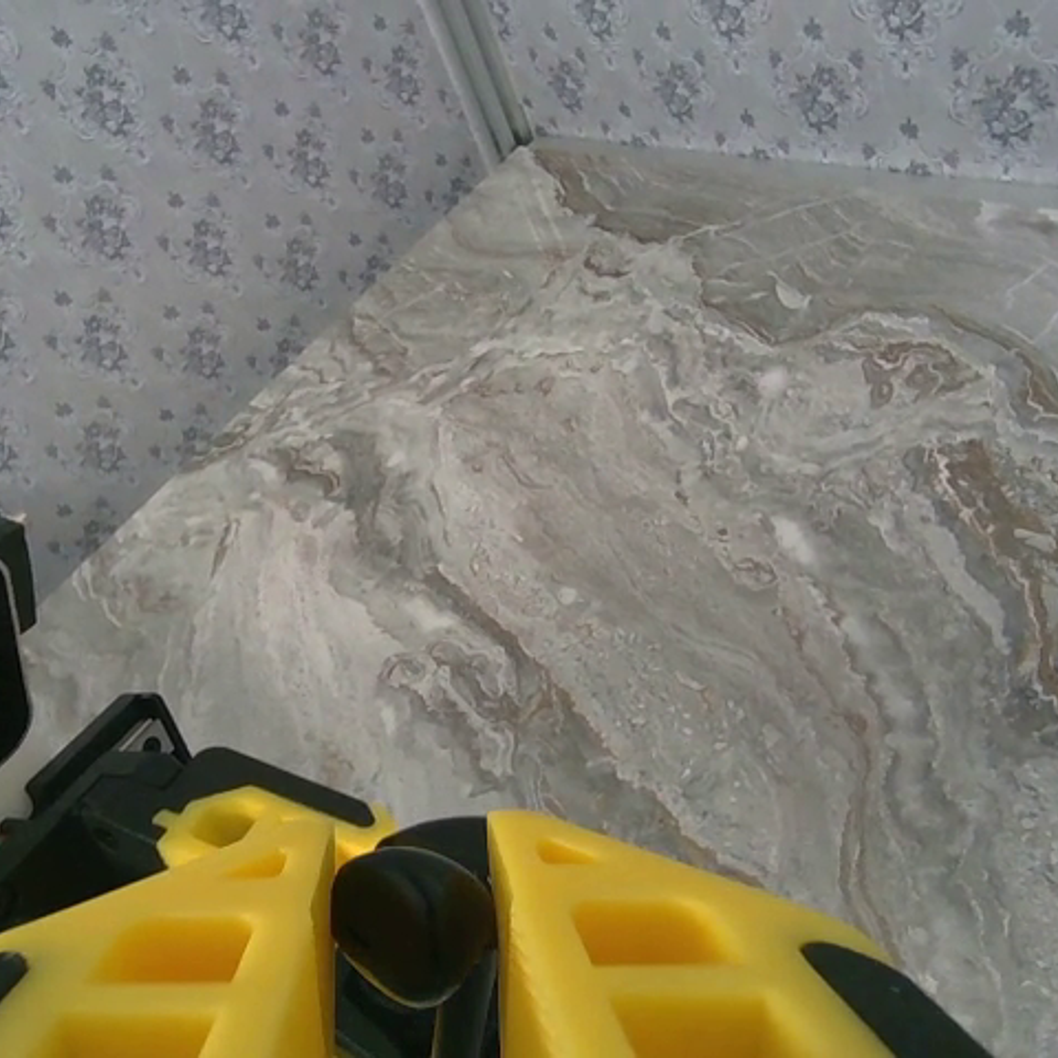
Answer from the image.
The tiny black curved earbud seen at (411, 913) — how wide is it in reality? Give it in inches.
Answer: 0.6 inches or so.
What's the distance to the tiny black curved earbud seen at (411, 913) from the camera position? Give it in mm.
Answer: That's 80 millimetres.
